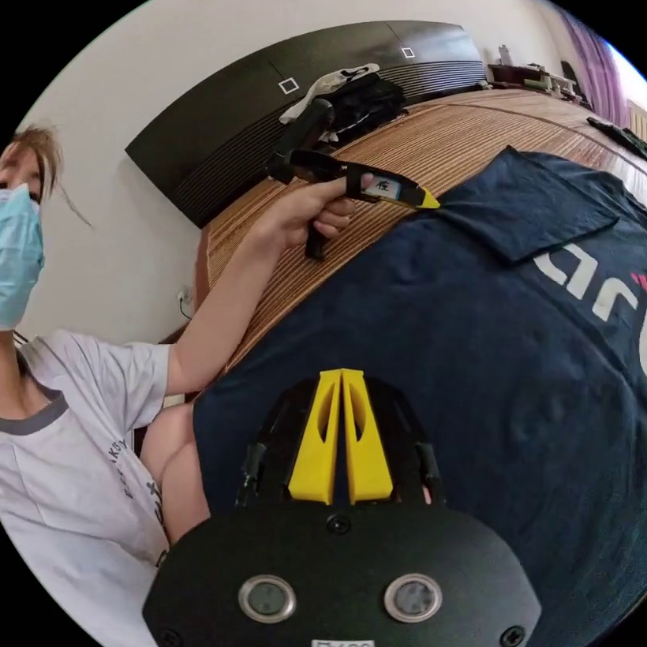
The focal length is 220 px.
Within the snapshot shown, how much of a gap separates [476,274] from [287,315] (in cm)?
23.2

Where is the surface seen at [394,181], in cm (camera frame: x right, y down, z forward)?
(9.3, -19.4, 26.1)

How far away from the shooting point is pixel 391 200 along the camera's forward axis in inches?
10.97

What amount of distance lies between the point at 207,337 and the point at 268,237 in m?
0.176

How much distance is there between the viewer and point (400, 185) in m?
0.263

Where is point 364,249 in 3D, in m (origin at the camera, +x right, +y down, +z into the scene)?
(0.055, -0.102, 0.296)

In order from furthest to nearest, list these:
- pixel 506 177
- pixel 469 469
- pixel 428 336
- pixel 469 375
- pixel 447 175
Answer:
pixel 447 175, pixel 506 177, pixel 428 336, pixel 469 375, pixel 469 469

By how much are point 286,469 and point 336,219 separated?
0.310 m

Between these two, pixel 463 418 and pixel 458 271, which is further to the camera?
pixel 458 271

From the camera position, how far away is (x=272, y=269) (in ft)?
1.044

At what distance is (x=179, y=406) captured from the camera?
349 millimetres

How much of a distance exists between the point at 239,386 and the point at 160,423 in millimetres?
211

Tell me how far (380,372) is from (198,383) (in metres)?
0.314

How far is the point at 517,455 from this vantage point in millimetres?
106

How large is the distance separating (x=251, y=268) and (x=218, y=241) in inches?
17.75

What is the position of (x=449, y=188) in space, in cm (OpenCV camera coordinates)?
(19.8, -22.4, 29.2)

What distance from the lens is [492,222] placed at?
216mm

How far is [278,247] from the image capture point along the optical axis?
303mm

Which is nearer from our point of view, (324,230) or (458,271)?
(458,271)

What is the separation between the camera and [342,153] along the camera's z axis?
0.574 metres

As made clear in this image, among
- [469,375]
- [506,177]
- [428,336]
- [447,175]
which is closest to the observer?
[469,375]

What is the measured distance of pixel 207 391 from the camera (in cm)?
29.9

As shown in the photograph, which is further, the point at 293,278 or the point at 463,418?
the point at 293,278
